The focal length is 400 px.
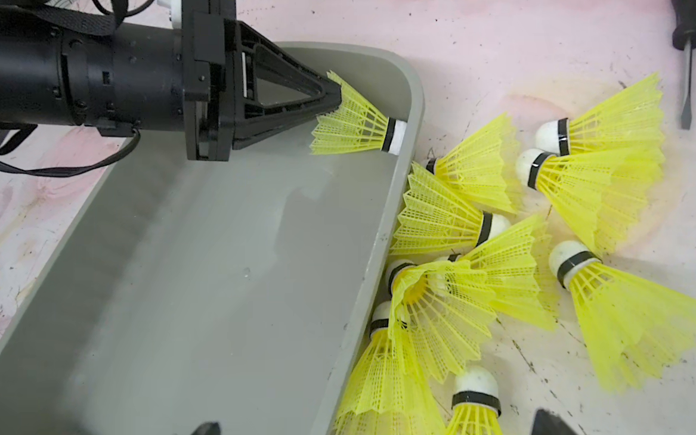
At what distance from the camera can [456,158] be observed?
27.4 cm

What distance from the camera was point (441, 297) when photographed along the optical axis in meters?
0.252

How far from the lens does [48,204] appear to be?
46.3 cm

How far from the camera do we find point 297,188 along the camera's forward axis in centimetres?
35.1

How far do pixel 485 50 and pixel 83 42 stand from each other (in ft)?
0.992

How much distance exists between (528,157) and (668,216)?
3.69 inches

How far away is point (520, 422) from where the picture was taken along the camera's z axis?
22.5 centimetres

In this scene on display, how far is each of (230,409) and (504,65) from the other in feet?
1.103

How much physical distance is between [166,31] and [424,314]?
0.222 m

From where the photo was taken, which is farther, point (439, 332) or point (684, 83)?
point (684, 83)

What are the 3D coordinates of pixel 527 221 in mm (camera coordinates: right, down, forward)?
(104, 2, 224)

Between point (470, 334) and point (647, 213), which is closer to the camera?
point (470, 334)

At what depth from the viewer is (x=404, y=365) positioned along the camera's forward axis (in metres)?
0.219

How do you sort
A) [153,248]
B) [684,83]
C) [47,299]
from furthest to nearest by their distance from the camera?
[153,248] → [47,299] → [684,83]

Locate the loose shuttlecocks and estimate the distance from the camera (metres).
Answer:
(596, 187), 0.222 metres

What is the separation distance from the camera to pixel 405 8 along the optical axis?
0.417 metres

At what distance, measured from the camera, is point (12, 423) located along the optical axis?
0.295 meters

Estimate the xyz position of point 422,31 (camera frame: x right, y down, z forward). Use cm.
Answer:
(7.6, -17.2, 39.3)
